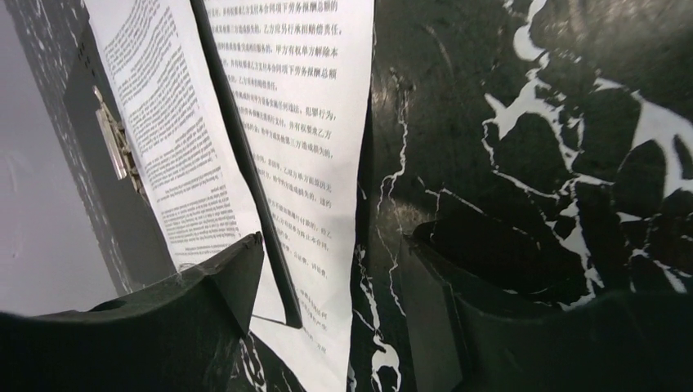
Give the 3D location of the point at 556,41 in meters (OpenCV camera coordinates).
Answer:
(0.057, -0.043, 0.095)

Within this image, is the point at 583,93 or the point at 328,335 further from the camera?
the point at 328,335

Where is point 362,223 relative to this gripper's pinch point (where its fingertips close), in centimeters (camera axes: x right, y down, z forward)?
(1.5, -0.6, 1.8)

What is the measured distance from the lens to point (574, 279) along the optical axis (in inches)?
4.32

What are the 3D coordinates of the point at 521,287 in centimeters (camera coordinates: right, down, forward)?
(6.1, 3.0, 12.3)

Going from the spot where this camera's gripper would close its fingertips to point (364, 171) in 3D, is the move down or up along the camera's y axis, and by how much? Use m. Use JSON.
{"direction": "up", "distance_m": 0.030}

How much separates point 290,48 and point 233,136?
79mm

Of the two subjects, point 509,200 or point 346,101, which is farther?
point 346,101

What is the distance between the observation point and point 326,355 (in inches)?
8.66

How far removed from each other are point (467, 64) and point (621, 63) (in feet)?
0.133

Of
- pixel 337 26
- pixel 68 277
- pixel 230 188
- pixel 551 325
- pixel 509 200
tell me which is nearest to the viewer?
pixel 551 325

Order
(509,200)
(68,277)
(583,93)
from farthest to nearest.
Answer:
(68,277)
(509,200)
(583,93)

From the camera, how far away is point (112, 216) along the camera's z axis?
21.53 inches

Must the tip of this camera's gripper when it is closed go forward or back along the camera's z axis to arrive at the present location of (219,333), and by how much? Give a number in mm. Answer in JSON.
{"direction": "back", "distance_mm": 49}

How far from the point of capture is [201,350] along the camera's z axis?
0.088 m

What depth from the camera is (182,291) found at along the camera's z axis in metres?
0.084

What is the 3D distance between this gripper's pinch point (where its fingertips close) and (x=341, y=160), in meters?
0.039

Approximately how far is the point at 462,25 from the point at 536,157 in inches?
1.85

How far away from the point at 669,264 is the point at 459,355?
0.216 feet

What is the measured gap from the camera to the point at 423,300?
10.7cm

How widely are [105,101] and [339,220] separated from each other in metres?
0.361

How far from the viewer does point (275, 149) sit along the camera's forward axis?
7.69 inches

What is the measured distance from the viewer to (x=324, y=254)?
192mm

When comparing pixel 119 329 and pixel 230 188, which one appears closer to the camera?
pixel 119 329

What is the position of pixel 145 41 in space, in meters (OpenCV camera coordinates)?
(-0.156, -0.123, 0.271)

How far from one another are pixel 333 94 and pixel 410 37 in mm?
43

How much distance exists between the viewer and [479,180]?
0.122m
